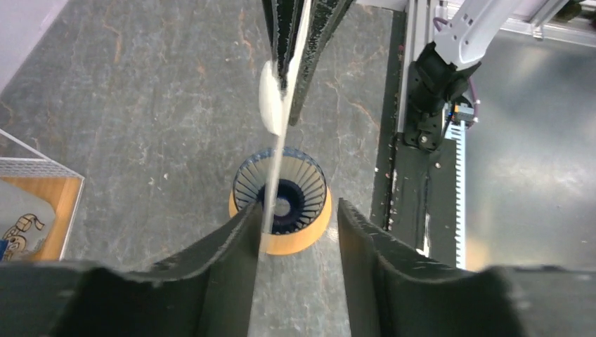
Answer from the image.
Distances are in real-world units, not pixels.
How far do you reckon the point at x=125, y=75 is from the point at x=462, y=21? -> 59.3 centimeters
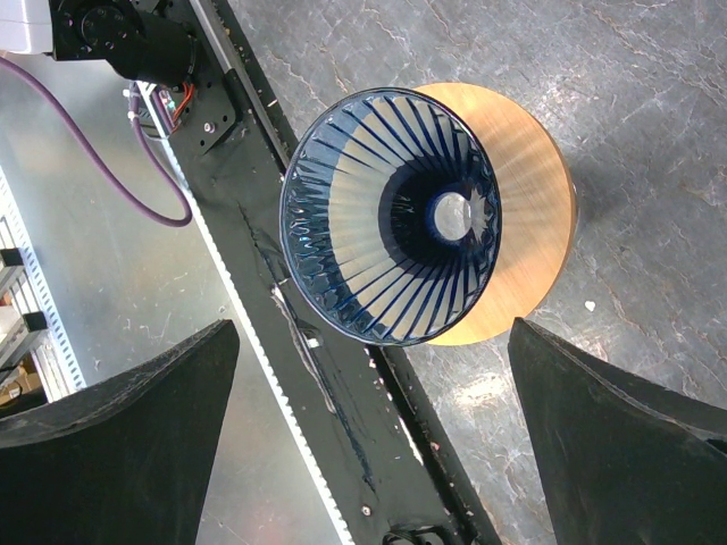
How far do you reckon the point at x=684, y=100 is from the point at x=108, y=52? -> 43.4 centimeters
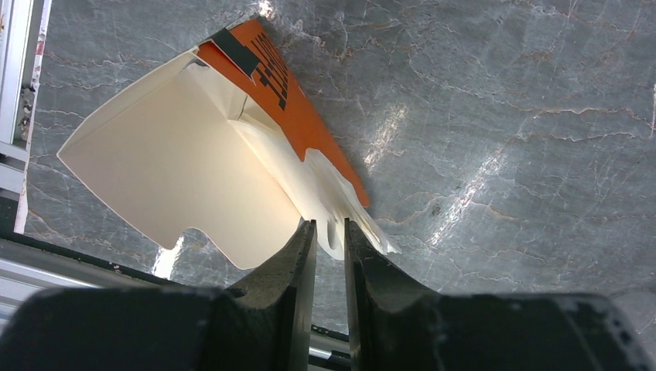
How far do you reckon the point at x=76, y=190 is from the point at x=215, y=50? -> 20.5 centimeters
